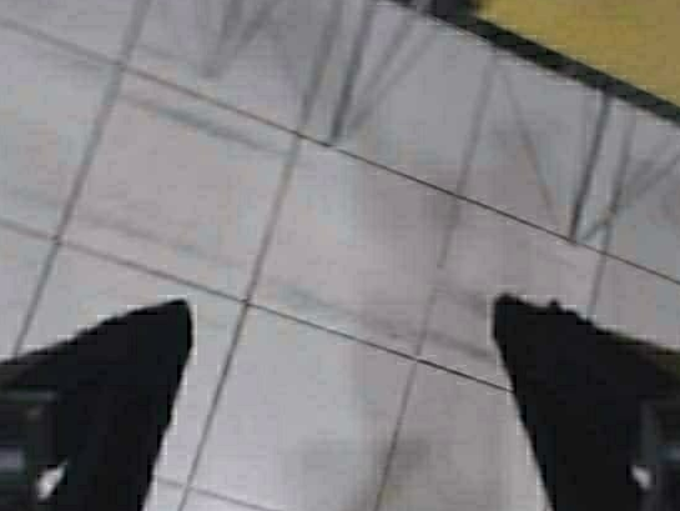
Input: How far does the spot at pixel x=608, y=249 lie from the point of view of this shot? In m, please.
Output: around 1.35m
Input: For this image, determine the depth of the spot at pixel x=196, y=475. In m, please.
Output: around 1.17m
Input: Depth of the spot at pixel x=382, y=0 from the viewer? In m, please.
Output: around 1.32m
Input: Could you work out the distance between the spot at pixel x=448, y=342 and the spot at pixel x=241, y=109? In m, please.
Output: around 0.47m
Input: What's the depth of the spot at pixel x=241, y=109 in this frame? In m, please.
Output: around 1.24m
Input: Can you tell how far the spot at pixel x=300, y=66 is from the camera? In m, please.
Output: around 1.27m
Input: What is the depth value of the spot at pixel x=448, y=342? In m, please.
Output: around 1.27m
